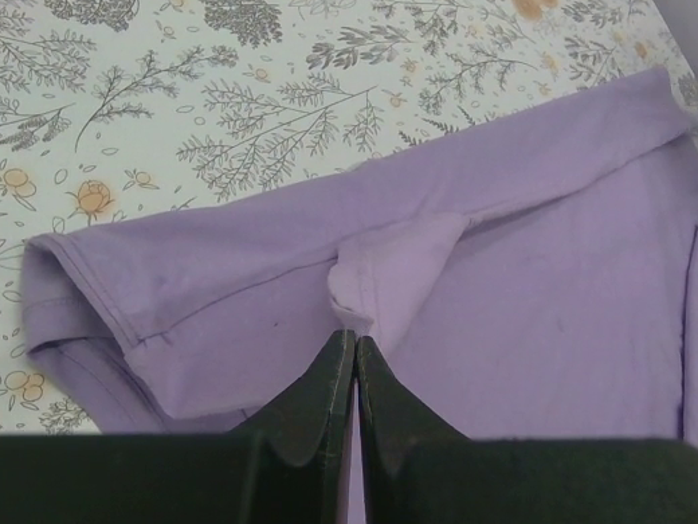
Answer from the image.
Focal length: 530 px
**Question:** Is it the case that the spot at pixel 87,311 lies farther from the camera than the spot at pixel 142,108?
A) Yes
B) No
**Answer:** B

**Question:** Please tell me the depth of the spot at pixel 243,370 as seen from the camera.
A) 299mm
B) 510mm
**Answer:** A

**Question:** I'd like the distance from the camera to the spot at pixel 685,171.
A) 3210mm
B) 564mm
C) 1797mm
D) 1006mm
**Answer:** B

**Question:** distance camera the spot at pixel 646,288
A) 217mm
B) 475mm
C) 321mm
**Answer:** B

**Question:** Looking at this photo, what's the depth of the spot at pixel 113,108?
A) 317mm
B) 811mm
C) 507mm
D) 198mm
**Answer:** A

**Question:** Please give distance of the spot at pixel 685,171 from the spot at pixel 113,108.
A) 1210mm
B) 562mm
**Answer:** B

